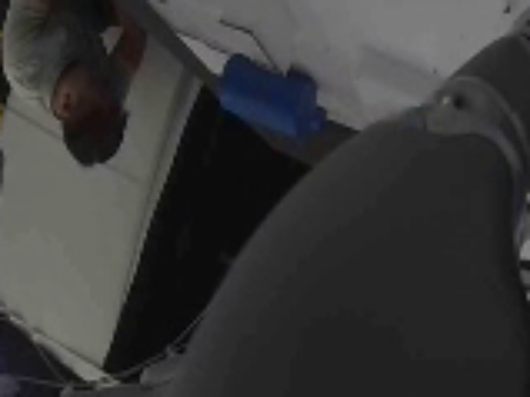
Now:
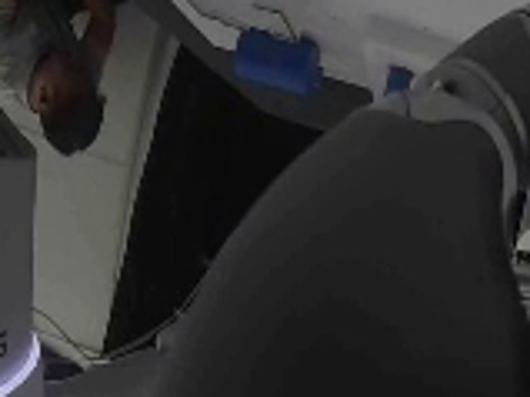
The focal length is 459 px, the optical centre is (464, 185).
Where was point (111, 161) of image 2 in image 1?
[131, 178]
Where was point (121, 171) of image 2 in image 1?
[139, 191]
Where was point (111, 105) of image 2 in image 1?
[134, 122]
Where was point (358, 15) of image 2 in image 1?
[353, 47]
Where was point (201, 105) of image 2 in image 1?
[224, 136]
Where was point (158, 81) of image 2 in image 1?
[183, 107]
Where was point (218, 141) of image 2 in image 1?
[238, 176]
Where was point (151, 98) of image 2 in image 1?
[175, 123]
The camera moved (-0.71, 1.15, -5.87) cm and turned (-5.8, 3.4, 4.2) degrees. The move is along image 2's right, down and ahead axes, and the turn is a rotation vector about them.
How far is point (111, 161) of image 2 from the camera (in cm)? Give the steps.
Same point in image 1: (131, 178)
Lens distortion: too large to triangulate
Estimated depth ≈ 136.6 cm
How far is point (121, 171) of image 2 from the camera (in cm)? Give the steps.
Same point in image 1: (139, 191)
Lens distortion: too large to triangulate
Estimated depth ≈ 138.2 cm
